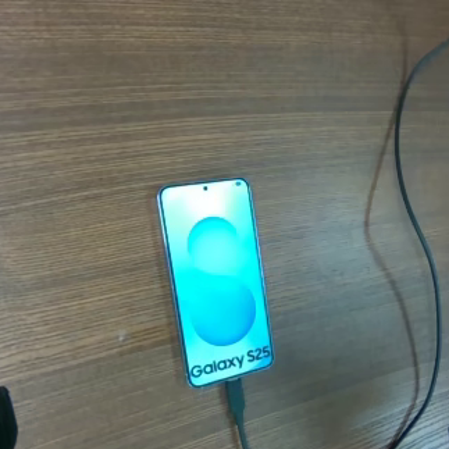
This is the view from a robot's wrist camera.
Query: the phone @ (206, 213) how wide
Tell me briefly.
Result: Looks like 68mm.
